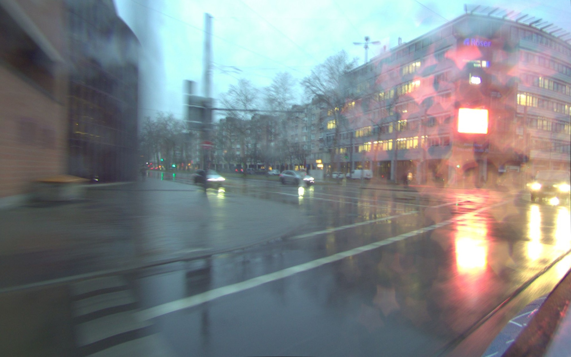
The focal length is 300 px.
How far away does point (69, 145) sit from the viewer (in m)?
16.7

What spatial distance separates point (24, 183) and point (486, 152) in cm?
5167

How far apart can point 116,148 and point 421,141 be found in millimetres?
45825

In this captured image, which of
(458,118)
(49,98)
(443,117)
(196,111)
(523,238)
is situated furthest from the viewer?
(443,117)

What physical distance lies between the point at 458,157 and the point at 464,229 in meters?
44.8

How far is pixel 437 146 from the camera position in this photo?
47.2 meters

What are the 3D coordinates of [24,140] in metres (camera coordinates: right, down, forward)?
(-9.61, -1.25, 11.03)

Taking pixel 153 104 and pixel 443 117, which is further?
pixel 443 117

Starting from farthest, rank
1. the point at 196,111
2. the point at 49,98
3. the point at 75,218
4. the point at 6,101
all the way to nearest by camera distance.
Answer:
the point at 196,111 > the point at 49,98 > the point at 6,101 > the point at 75,218

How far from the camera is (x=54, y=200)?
11.5 meters

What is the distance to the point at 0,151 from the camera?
9.24 m

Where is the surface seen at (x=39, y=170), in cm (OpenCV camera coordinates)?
(-1021, -20, 1244)

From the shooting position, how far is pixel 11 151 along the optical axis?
9.96 m

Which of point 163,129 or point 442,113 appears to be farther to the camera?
point 163,129

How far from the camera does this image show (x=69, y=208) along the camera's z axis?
32.8 ft

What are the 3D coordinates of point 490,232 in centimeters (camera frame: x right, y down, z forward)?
(560, 147, 792)

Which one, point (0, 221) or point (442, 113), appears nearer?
point (0, 221)

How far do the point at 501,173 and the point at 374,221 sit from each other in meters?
49.7

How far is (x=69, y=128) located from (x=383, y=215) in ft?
56.7

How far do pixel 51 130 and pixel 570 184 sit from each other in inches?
1086

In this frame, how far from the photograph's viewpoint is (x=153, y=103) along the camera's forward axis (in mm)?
5633

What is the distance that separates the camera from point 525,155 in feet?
141

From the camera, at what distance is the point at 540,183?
17.7 m
